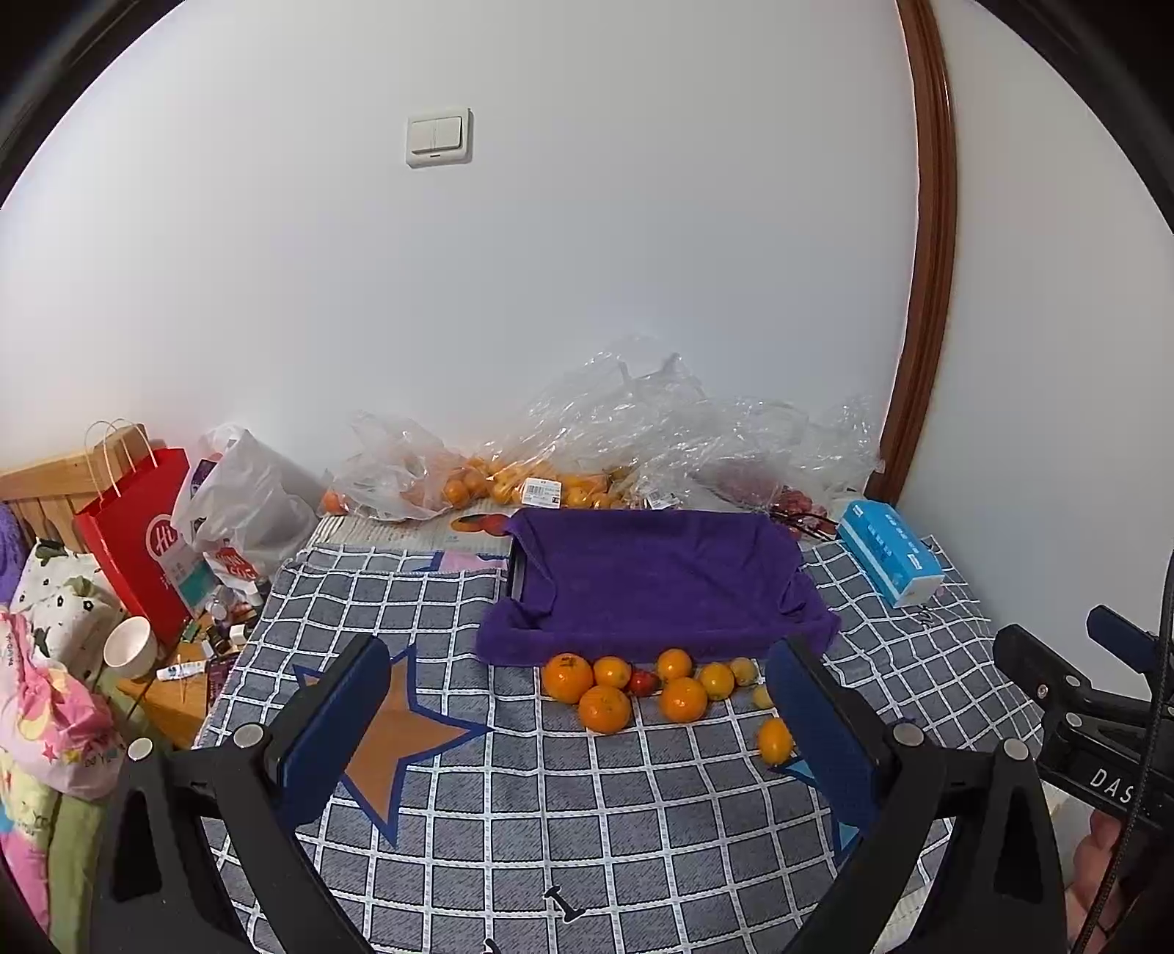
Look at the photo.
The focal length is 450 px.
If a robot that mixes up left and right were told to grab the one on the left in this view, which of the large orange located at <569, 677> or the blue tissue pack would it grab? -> The blue tissue pack.
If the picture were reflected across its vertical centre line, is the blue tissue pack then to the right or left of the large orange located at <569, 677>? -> Left.
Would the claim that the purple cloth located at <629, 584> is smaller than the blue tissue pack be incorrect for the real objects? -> Yes.
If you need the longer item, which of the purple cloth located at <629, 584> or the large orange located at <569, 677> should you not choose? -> The large orange.
